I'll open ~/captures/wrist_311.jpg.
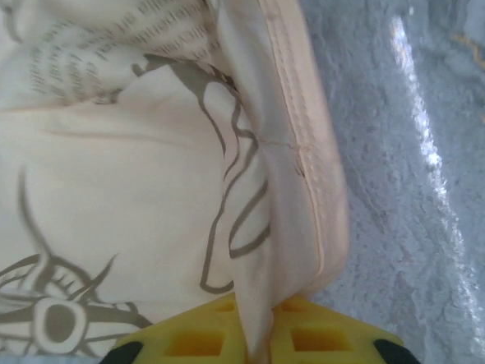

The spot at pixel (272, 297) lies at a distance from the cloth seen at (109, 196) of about 7.0 cm.
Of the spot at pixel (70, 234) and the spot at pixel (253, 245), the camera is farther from the spot at pixel (70, 234).
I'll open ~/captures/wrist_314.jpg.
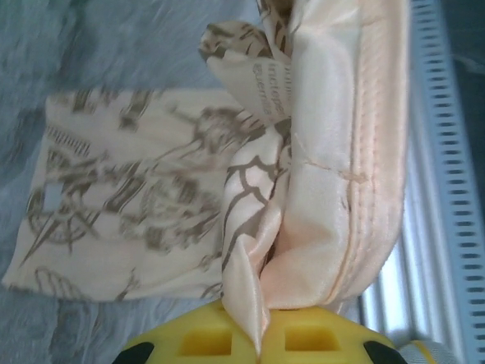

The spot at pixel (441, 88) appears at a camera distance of 35.4 cm.
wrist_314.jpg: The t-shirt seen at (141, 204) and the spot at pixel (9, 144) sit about 17.6 cm from each other.
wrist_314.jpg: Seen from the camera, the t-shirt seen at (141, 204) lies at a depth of 34.2 cm.
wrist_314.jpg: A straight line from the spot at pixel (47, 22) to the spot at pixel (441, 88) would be 47.8 cm long.
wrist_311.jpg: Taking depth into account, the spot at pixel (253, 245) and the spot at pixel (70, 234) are 7.8 cm apart.
